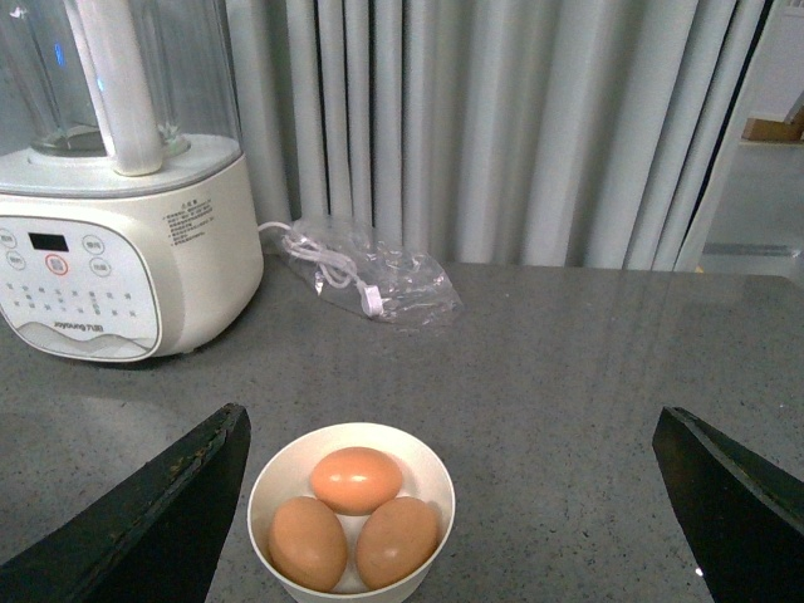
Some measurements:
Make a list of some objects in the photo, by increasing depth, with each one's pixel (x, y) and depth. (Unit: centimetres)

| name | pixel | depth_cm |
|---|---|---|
| brown egg | [308, 545] | 26.6 |
| brown egg | [402, 533] | 27.3 |
| brown egg | [356, 481] | 30.4 |
| white bowl | [426, 476] | 31.5 |
| clear plastic bag | [413, 289] | 54.2 |
| white power cord | [339, 270] | 58.5 |

